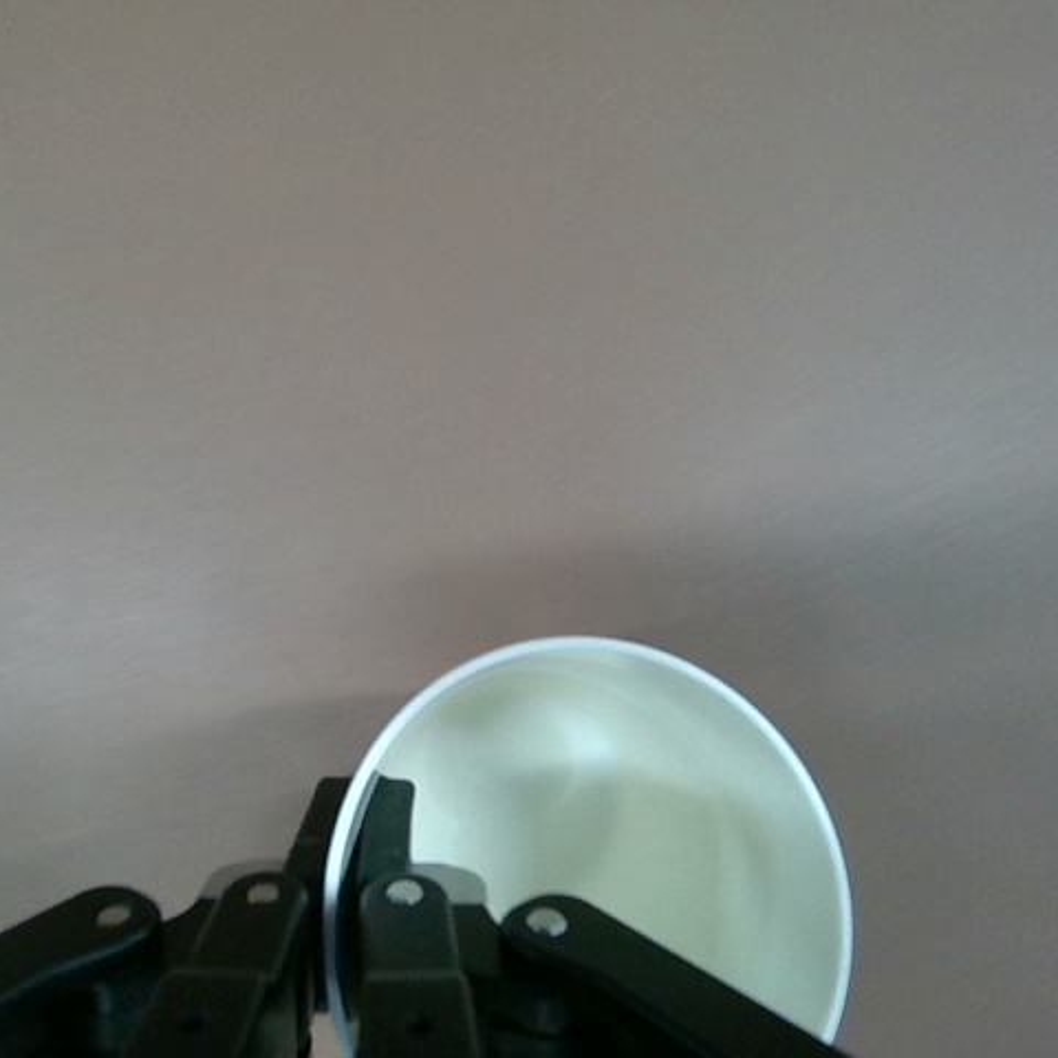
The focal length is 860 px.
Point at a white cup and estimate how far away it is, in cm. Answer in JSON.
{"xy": [578, 765], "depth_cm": 19.1}
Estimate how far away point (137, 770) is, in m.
0.221
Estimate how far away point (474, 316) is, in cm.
23.0
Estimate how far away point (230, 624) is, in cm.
22.4
